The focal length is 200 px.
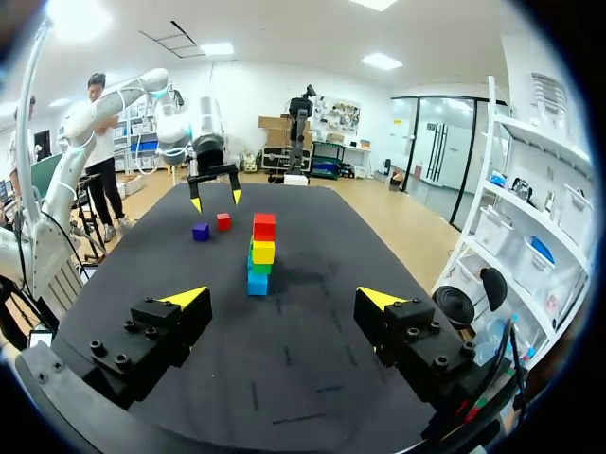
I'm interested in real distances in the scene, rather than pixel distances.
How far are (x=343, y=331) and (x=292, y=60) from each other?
4.72 m

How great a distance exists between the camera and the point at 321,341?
0.23m

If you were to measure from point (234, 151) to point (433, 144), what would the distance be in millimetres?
4252

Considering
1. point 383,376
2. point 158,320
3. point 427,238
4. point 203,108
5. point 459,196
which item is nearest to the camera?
point 158,320

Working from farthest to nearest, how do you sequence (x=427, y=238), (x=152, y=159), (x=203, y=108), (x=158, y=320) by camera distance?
(x=152, y=159)
(x=427, y=238)
(x=203, y=108)
(x=158, y=320)

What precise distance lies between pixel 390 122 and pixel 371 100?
30.40 inches

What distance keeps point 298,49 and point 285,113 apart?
1.53 meters

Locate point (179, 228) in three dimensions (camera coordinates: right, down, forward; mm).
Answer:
(-279, 20, 452)

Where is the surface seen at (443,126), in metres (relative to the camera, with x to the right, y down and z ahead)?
(2.934, -1.802, 2.660)

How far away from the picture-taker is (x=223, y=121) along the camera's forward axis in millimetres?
3853

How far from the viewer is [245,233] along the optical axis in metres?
0.47

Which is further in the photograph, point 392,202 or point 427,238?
point 392,202

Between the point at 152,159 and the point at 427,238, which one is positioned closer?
the point at 427,238

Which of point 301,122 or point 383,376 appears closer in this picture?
point 383,376

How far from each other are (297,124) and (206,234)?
7.766 ft

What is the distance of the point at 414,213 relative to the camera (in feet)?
9.42

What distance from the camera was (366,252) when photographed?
1.471 feet

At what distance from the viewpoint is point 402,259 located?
67.69 inches

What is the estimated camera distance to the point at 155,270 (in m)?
0.31

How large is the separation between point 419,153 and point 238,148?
3991mm

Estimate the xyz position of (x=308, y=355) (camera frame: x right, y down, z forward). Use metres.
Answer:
(0.023, 0.174, 0.215)

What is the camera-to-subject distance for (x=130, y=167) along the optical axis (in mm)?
3331

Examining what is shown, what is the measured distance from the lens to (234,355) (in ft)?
0.67
